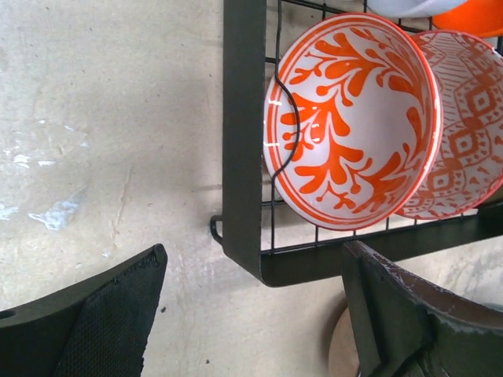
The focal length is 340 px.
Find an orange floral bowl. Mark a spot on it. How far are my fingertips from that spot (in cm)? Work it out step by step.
Where the fingertips would meet: pixel (259, 249), depth ≈ 14.8 cm
Orange floral bowl: pixel (483, 100), depth ≈ 19.7 cm
Forward = object depth − fingertip depth = 19.7 − 14.8 = 4.9 cm
Right of the fingertips ≈ 13.0 cm
Down from the fingertips ≈ -7.9 cm
Total distance = √(forward² + right² + down²) = √(4.9² + 13.0² + (-7.9)²) = 16.0 cm
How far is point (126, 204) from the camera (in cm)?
20.0
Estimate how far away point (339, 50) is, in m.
0.195
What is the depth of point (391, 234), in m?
0.294
